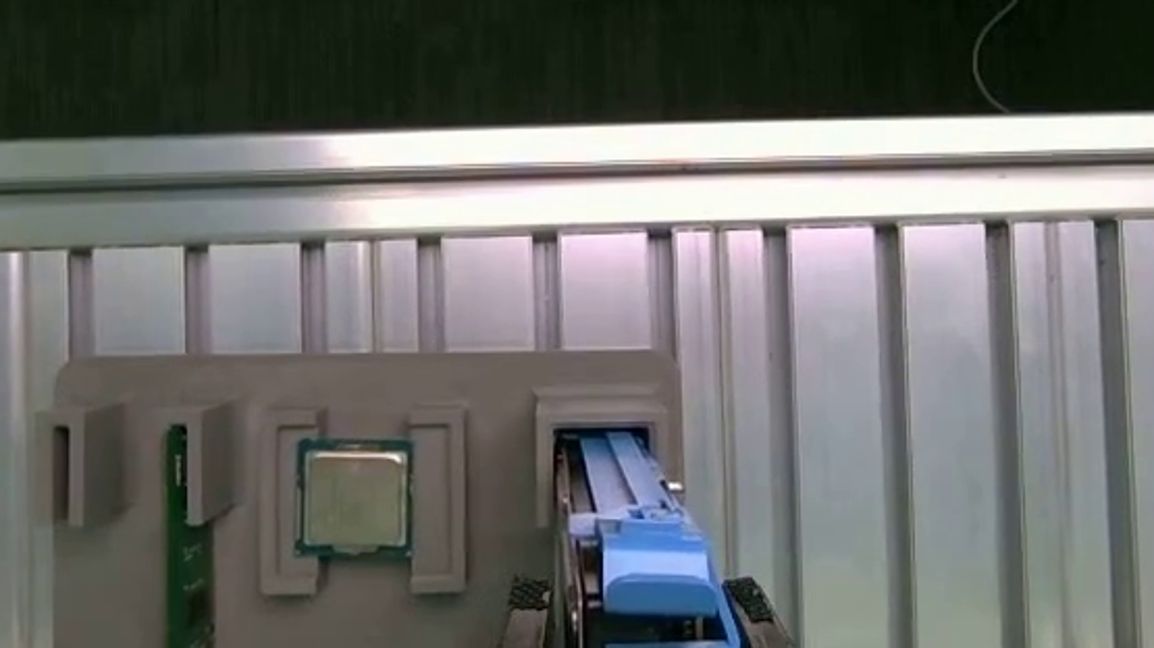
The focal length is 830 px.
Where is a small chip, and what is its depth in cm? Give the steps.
Position in the image: (352, 480)
Endpoints: (353, 556), (355, 442)
Apparent span = sqrt((355 - 353)^2 + (556 - 442)^2) = 114 px
Real span ≈ 3.6 cm
Depth = focal length * real span / apparent span = 830 * 3.6 / 114 = 26.2 cm
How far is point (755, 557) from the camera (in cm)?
28.2
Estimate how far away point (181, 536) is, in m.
0.250
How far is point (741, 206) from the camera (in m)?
0.287
